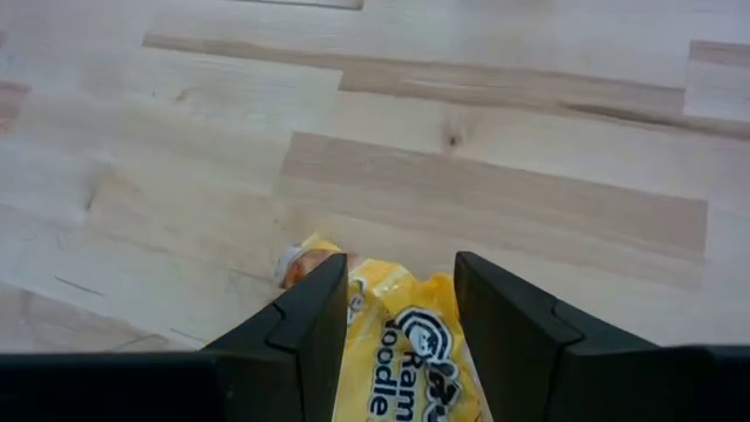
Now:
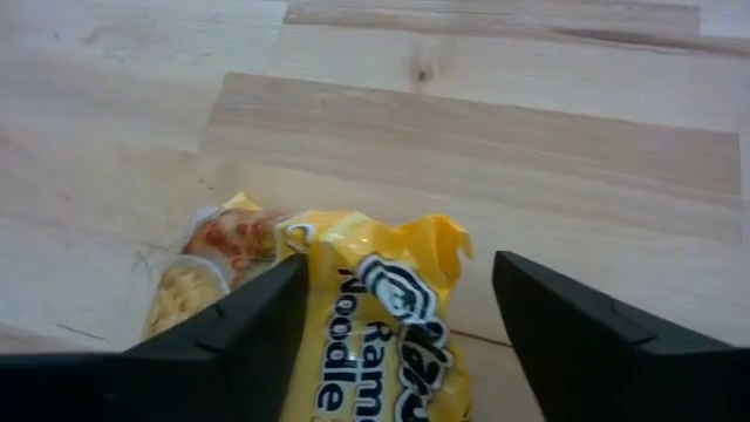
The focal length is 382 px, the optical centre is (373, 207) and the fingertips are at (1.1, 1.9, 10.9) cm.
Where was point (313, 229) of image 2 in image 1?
[366, 283]
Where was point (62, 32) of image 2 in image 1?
[158, 91]
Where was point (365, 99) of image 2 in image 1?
[406, 159]
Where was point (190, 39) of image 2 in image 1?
[262, 101]
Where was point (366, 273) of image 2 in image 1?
[403, 321]
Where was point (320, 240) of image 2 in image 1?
[372, 293]
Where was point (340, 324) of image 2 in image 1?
[385, 352]
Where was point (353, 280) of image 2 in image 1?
[394, 321]
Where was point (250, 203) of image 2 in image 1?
[323, 241]
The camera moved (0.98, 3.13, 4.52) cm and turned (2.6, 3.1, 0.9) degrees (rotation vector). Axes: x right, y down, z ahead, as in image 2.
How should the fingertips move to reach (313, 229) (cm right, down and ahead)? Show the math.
In image 1: (366, 283)
Lens distortion: small
Without the rotation = (366, 283) rotated by (-2.6, -3.1, -0.9) degrees = (346, 302)
Parallax in y = 302 - 229 = 73 px
Pixels from centre = 302 - 207 = 95 px
Depth = (focal length × move down - pixels from centre × move ahead) / parallax = (382 × 3.13 - 95 × 4.52) / 73 = (1195.66 - 429.4) / 73 = 766.26 / 73 = 10.5 cm
Right of the camera = (x - centre x) × depth / focal length = (313 - 373) × 10.5 / 382 = -1.6 cm
Down from the camera = (y - centre y) × depth / focal length = (229 - 207) × 10.5 / 382 = 0.6 cm
Offset = (right, down, depth) - fingertips = (-1.6, 0.6, 10.5) - (1.1, 1.9, 10.9) = (-2.7, -1.3, -0.4) cm
Would the fingertips close on that exact spot? maybe
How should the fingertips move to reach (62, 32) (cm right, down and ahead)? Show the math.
In image 1: (158, 91)
Lens distortion: small
Without the rotation = (158, 91) rotated by (-2.6, -3.1, -0.9) degrees = (131, 110)
Parallax in y = 110 - 32 = 78 px
Pixels from centre = 110 - 207 = -97 px
Depth = (focal length × move down - pixels from centre × move ahead) / parallax = (382 × 3.13 - (-97) × 4.52) / 78 = (1195.66 - (-438.44)) / 78 = 1634.1 / 78 = 20.9 cm
Right of the camera ≈ -17.3 cm
Down from the camera ≈ -9.7 cm
Offset = (right, down, depth) - fingertips = (-17.3, -9.7, 20.9) - (1.1, 1.9, 10.9) = (-18.4, -11.6, 10.0) cm
Would the fingertips close on that exact spot? no
